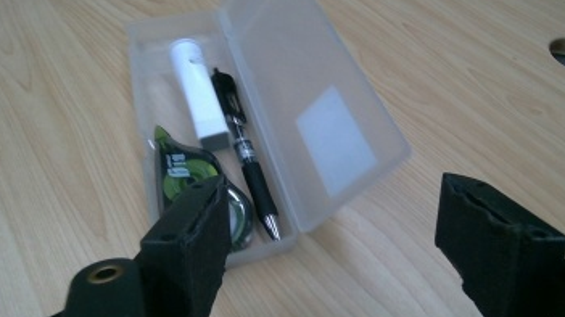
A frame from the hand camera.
Prompt: Depth of the white printed cylindrical tube from the viewer in cm? Reply in plain English.
Response: The camera sees the white printed cylindrical tube at a depth of 24.5 cm.

Prompt: How wide is the white printed cylindrical tube where the fingers would close on it in cm? Reply in plain English.
Response: Edge to edge, the white printed cylindrical tube spans 1.9 cm.

Prompt: distance from the dark pen at x=222, y=79 to the white printed cylindrical tube at x=192, y=71 in cm? Reply in plain English.
Response: Measured in 3D, the distance from the dark pen at x=222, y=79 to the white printed cylindrical tube at x=192, y=71 is 2.2 cm.

